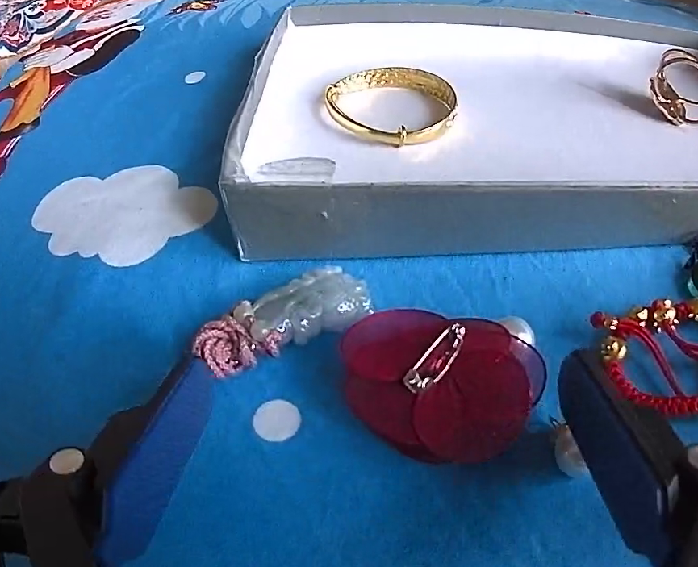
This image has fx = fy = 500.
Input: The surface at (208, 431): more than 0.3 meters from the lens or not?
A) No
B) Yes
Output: A) No
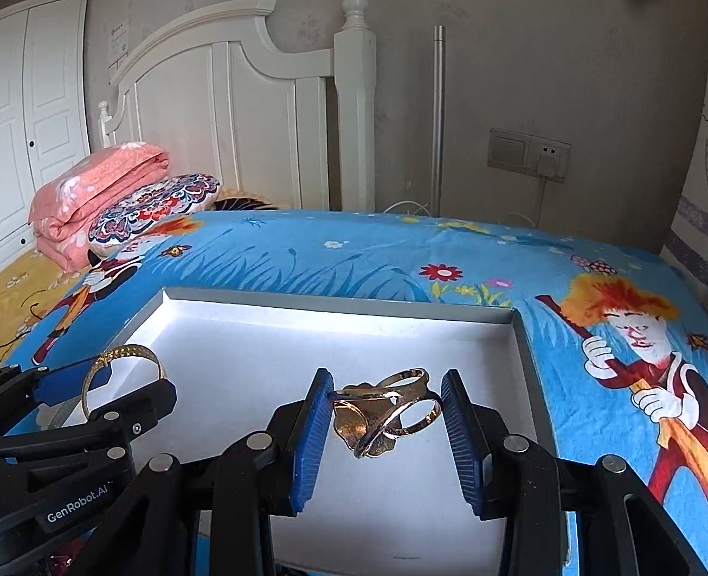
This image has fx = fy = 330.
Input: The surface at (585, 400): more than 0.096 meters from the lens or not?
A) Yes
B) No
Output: A) Yes
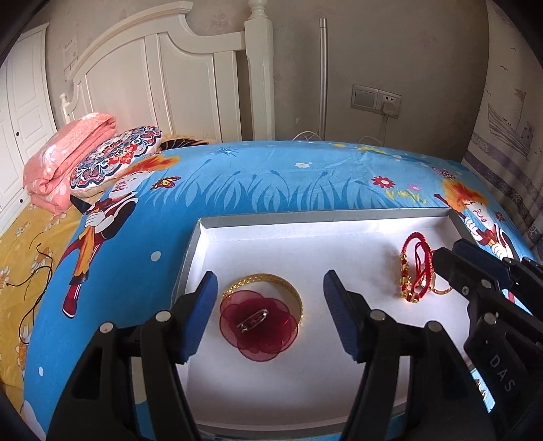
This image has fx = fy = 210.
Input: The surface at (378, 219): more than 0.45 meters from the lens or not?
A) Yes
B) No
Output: B) No
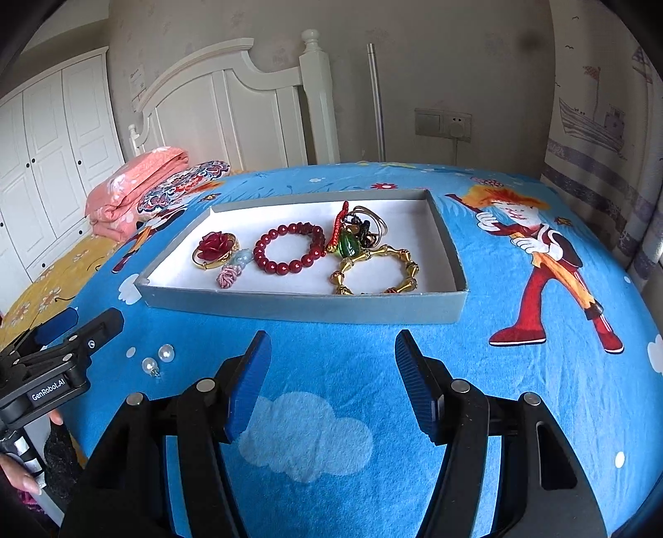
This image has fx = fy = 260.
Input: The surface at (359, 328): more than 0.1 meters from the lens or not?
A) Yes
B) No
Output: A) Yes
